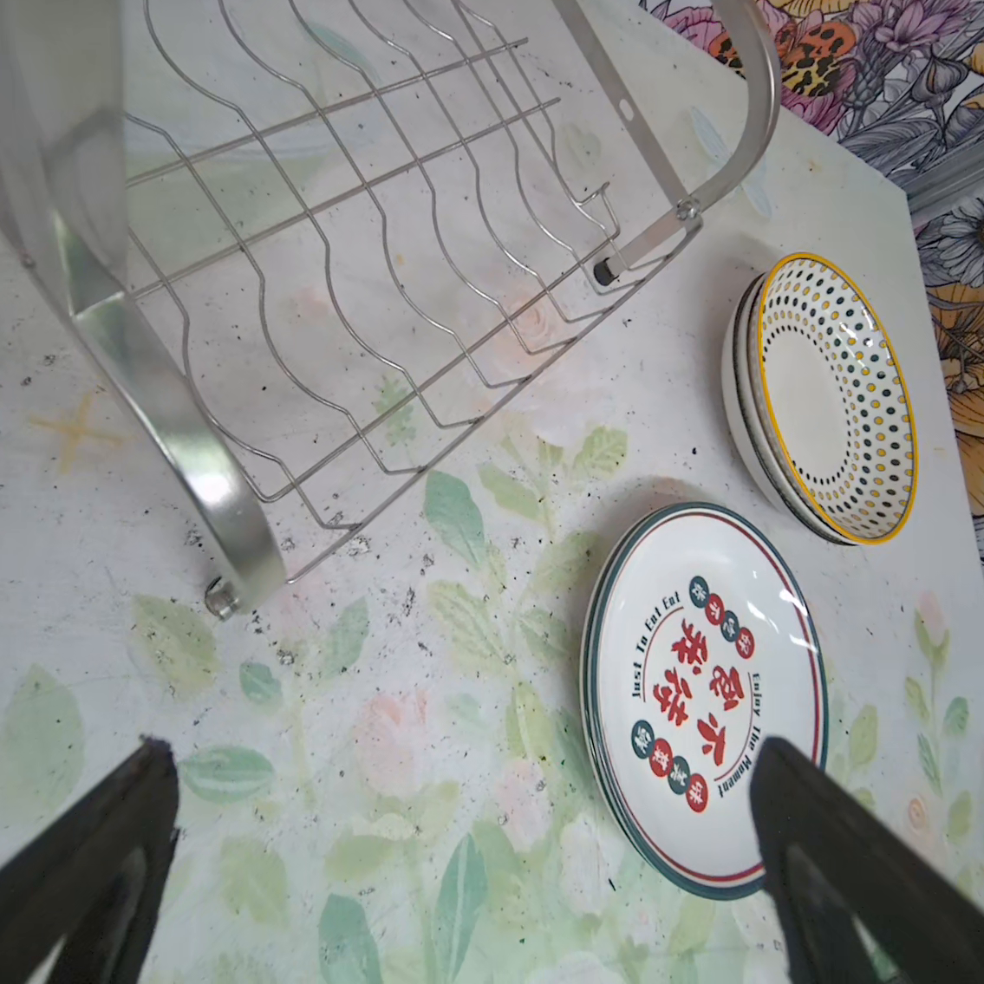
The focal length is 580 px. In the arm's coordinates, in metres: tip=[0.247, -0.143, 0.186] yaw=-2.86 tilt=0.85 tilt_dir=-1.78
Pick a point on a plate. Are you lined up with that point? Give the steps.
Plate: at (700, 646)
Going straight down, the gripper lands at: (271, 677)
Offset right in the picture ≈ 0.253 m
Offset up in the picture ≈ 0.005 m
Picture right, in the arm's axes = (cos(yaw), sin(yaw)) = (cos(-2.86), sin(-2.86)) = (-0.961, -0.278)
Picture up, in the arm's axes = (-sin(yaw), cos(yaw)) = (0.278, -0.961)
Move = offset right · picture right + offset up · picture up = 0.253 · (-0.961, -0.278) + 0.005 · (0.278, -0.961) = (-0.242, -0.075) m
New position = tip + move = (0.247, -0.143) + (-0.242, -0.075) = (0.005, -0.218) m
Length of the move = √((-0.242)² + (-0.075)²) = 0.253 m
Lined up (within 0.02 m)? 0.253 ≥ 0.02, so no
